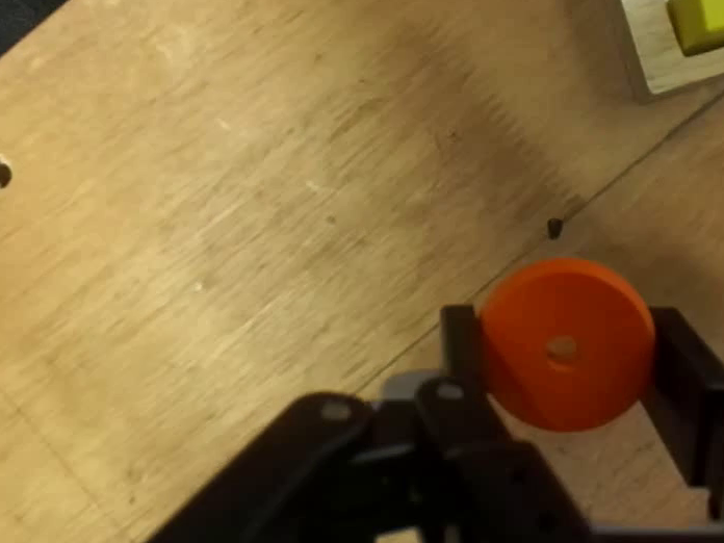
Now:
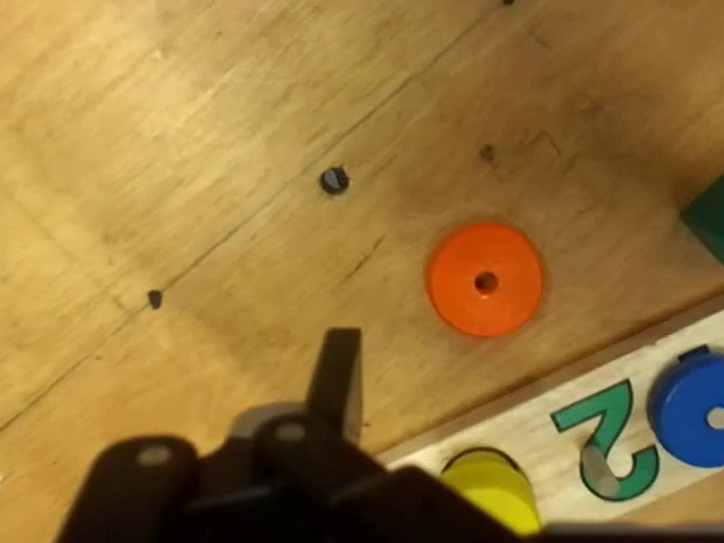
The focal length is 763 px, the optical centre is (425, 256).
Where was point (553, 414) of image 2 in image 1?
out of view
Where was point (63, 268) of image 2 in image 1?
[82, 507]
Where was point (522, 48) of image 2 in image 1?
hidden
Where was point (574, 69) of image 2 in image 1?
hidden
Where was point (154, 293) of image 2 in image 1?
hidden
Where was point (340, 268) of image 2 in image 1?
hidden
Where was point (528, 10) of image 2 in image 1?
[575, 244]
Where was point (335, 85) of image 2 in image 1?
[377, 317]
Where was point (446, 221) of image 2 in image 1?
hidden
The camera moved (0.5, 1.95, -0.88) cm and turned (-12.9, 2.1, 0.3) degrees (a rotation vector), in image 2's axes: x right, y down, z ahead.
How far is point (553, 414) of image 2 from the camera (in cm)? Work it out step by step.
Same point in image 1: out of view, so can't triangulate
Depth by eye ≈ 25.0 cm
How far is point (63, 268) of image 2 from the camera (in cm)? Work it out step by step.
Same point in image 1: (82, 507)
Lens distortion: small
With the camera's turn undone = (82, 507) rotated by (12.9, -2.1, -0.3) degrees = (66, 331)
Disparity in y = 331 − 268 = 63 px
Pixels from centre = 331 − 256 = 75 px
Depth = (focal length × move down − pixels from centre × move ahead) ÷ disparity = (763 × 1.95 − 75 × (-0.88)) ÷ 63 = (1487.85 − (-66)) ÷ 63 = 1553.85 ÷ 63 = 24.7 cm
